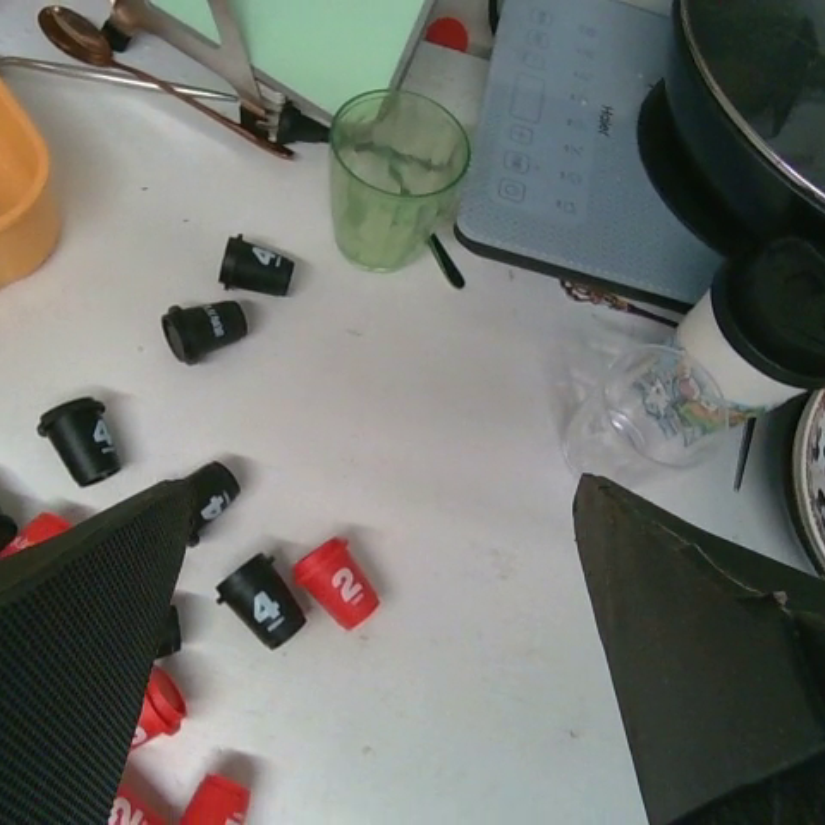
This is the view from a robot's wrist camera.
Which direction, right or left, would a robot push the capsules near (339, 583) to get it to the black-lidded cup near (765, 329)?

right

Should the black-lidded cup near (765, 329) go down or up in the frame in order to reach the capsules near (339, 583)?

down

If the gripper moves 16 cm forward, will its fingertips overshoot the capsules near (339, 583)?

Yes

